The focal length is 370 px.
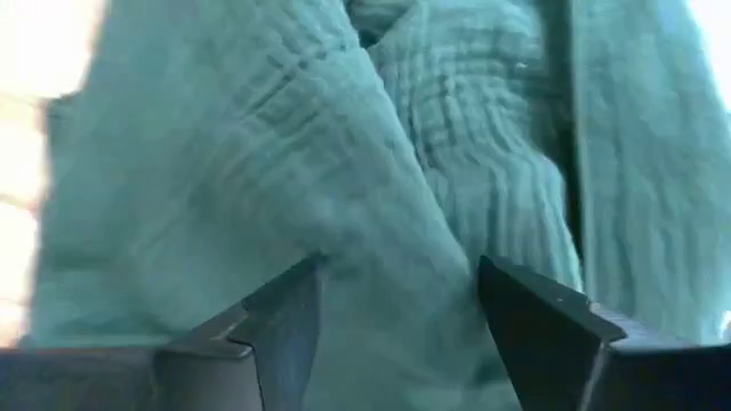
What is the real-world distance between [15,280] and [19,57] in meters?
0.11

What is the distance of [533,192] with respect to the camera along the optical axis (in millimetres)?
111

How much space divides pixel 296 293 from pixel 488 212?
6.3cm

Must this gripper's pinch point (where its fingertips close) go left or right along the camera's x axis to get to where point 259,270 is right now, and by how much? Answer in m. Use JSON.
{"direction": "left", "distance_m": 0.045}

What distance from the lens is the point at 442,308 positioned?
0.11 m

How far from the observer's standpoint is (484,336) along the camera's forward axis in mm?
111

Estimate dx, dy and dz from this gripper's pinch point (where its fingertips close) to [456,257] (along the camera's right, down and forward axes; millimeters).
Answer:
(14, -4, 0)

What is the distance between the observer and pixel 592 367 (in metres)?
0.06

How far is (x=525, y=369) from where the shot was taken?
80 mm

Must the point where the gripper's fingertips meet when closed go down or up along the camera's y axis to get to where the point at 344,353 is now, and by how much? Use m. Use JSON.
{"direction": "down", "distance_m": 0.026}

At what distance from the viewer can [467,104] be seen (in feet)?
0.39

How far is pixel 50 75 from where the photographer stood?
174 mm

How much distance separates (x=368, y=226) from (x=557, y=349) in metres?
0.06

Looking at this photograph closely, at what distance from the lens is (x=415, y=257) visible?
0.357ft

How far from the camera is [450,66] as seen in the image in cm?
12.0

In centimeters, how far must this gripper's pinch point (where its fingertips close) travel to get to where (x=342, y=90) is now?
5.7

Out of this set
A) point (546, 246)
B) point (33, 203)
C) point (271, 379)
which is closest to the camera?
point (271, 379)

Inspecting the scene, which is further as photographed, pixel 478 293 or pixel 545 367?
pixel 478 293

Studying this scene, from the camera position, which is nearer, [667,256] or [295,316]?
[295,316]

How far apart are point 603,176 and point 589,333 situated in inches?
2.72

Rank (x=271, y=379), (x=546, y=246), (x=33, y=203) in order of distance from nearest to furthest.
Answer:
1. (x=271, y=379)
2. (x=546, y=246)
3. (x=33, y=203)

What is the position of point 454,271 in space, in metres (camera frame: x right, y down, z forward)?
(0.024, 0.019, 0.109)

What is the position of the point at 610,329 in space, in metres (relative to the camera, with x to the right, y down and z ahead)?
(0.041, 0.021, 0.063)

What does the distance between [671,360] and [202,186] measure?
0.396 ft

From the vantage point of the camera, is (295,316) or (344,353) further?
(344,353)

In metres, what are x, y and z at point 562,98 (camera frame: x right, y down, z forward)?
(0.063, -0.035, 0.120)

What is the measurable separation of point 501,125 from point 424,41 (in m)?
0.04
